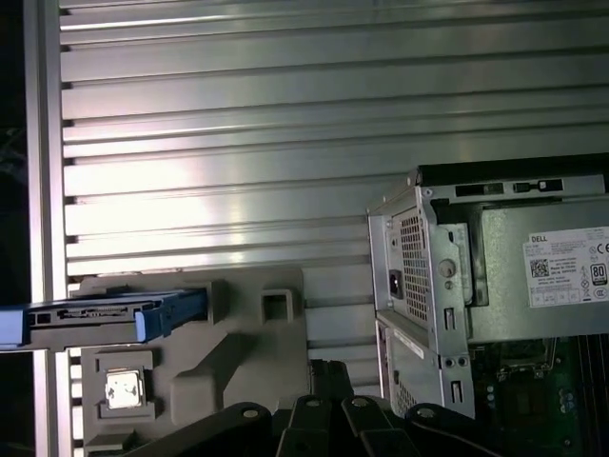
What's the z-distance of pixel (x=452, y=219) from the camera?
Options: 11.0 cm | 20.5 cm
20.5 cm
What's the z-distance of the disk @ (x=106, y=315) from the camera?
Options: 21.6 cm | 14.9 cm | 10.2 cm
21.6 cm
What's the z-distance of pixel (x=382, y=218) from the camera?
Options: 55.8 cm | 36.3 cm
36.3 cm
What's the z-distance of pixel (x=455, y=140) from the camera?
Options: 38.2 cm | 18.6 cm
38.2 cm
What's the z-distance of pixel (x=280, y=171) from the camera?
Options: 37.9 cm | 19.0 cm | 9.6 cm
37.9 cm
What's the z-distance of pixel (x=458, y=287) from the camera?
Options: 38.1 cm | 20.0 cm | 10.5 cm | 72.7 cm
20.0 cm
